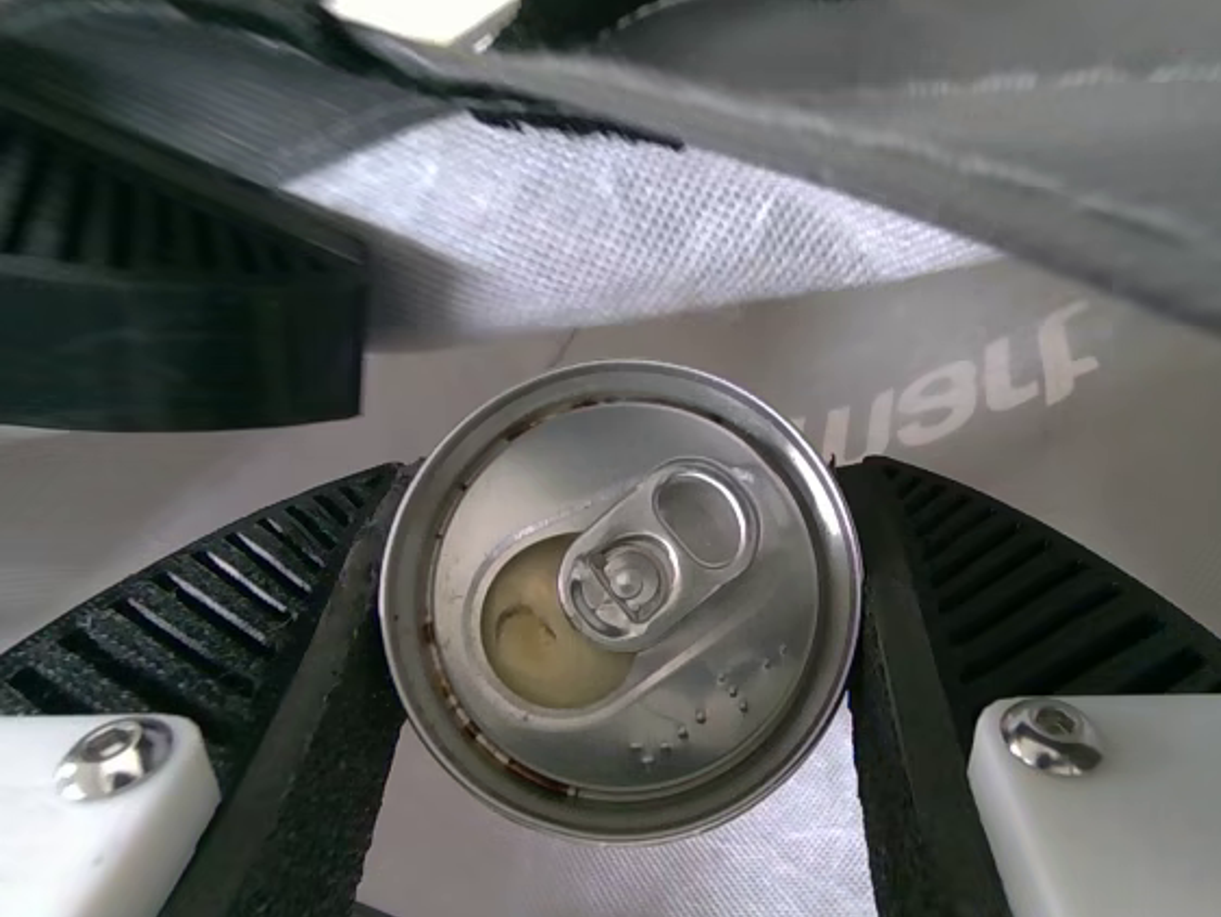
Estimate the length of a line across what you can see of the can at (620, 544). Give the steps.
Physical span ≈ 5.3 cm
Edge pixels: (620, 361), (620, 842)
Span in the image = 842 - 361 = 481 px
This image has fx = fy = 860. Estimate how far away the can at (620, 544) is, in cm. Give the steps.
Depth = focal length × physical span / span in the image = 860 × 5.3 / 481 = 9.5 cm
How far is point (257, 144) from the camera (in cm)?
10.7
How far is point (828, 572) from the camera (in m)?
0.096
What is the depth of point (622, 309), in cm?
11.6
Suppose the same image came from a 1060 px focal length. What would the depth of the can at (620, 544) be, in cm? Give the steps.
Depth = focal length × physical span / span in the image = 1060 × 5.3 / 481 = 11.7 cm
